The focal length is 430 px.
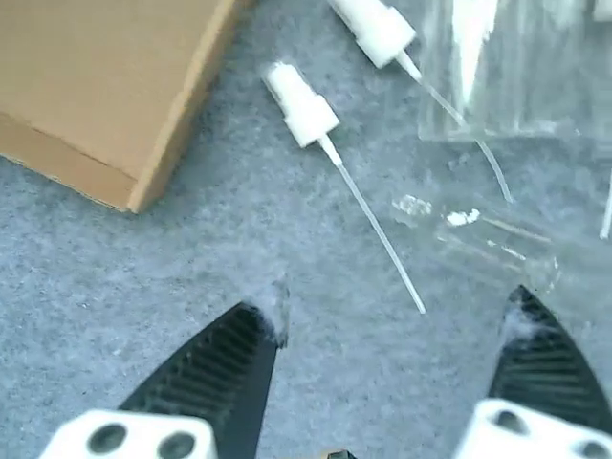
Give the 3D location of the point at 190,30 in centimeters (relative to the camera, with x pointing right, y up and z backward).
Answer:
(-5.7, 9.8, -21.3)

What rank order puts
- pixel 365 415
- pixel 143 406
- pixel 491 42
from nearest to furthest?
pixel 143 406, pixel 491 42, pixel 365 415

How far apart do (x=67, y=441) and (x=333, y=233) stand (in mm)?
180

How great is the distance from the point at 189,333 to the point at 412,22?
0.688 ft

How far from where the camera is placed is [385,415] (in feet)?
0.88

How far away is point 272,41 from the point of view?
0.21m

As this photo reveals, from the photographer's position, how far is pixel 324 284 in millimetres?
247

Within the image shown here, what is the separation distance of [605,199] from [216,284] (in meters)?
0.21

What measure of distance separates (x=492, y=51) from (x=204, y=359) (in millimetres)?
195

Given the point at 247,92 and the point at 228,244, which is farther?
the point at 228,244

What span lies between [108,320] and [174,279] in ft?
0.17

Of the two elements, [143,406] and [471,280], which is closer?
[143,406]

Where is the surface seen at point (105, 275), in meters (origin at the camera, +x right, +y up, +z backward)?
(-0.118, -0.028, -0.254)

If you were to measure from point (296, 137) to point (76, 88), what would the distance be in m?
0.12

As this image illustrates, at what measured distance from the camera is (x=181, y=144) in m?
0.22

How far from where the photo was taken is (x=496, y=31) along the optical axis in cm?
20.5

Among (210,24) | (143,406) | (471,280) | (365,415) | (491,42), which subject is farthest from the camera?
(365,415)

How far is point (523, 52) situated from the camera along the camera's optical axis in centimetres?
20.7

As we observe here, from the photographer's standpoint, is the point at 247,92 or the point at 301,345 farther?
the point at 301,345

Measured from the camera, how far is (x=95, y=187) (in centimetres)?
20.4

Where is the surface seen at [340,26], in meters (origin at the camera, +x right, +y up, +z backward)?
(0.017, 0.098, -0.209)

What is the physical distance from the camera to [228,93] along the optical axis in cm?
22.1

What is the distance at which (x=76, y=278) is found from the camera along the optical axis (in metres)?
0.26
